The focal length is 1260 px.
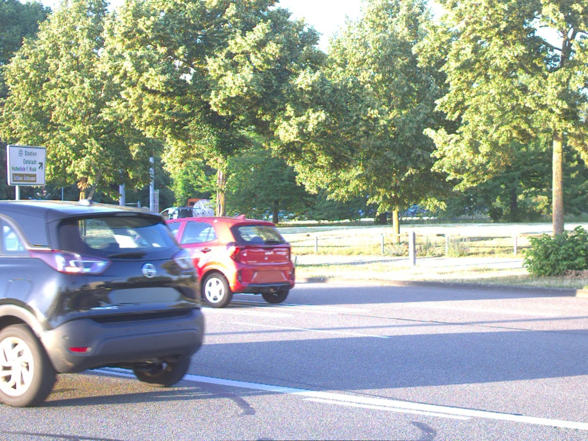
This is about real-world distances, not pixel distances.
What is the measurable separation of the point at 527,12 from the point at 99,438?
18.7m

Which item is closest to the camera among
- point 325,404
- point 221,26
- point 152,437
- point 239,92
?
point 152,437

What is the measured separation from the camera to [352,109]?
33.4m

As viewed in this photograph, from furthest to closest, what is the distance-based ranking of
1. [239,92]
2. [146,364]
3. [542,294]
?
[239,92]
[542,294]
[146,364]

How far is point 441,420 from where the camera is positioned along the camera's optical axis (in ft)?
30.7

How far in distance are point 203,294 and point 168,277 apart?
29 centimetres

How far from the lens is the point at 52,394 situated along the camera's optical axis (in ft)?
30.9

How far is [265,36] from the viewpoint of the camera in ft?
105

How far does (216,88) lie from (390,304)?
12686mm

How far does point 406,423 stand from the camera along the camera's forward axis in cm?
917

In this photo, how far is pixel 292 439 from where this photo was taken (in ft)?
27.7

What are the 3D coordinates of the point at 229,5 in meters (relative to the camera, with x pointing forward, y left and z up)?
(32.48, 1.66, 5.50)

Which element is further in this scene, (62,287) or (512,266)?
(512,266)

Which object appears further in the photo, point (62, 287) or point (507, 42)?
point (507, 42)

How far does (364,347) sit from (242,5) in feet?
65.3

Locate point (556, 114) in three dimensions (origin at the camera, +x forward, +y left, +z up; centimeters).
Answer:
(2551, -533, 214)

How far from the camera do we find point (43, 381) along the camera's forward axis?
372 inches

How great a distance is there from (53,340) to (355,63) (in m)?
30.5

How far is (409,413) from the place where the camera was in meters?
9.65

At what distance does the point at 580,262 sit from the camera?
86.4 ft

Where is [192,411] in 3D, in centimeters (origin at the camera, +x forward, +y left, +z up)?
(969, 78, -146)

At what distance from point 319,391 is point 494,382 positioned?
68.4 inches
